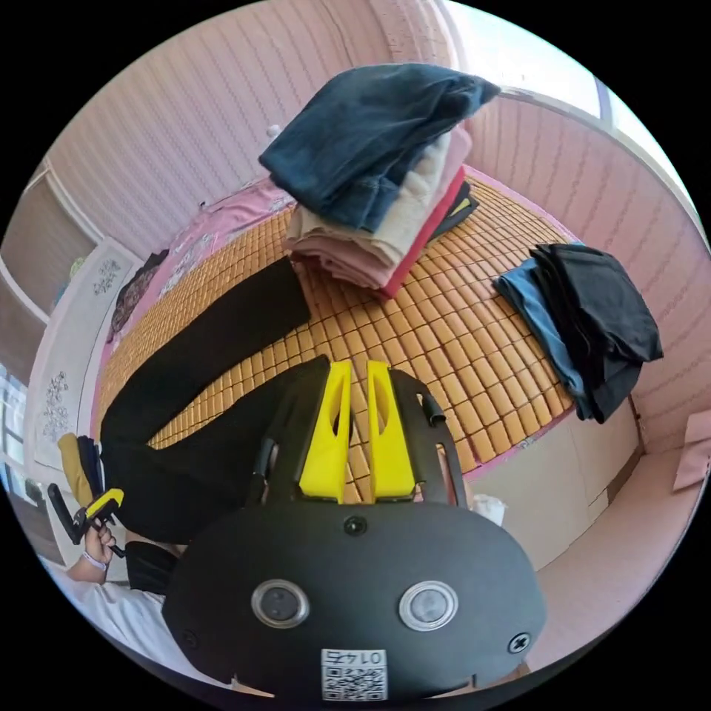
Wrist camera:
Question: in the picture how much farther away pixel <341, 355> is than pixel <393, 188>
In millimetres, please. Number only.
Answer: 107

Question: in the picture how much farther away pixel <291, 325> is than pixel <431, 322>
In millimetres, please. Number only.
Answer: 55

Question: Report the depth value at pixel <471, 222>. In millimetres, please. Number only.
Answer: 323

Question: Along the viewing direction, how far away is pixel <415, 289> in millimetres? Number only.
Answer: 282

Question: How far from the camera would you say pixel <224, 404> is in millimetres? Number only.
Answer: 290

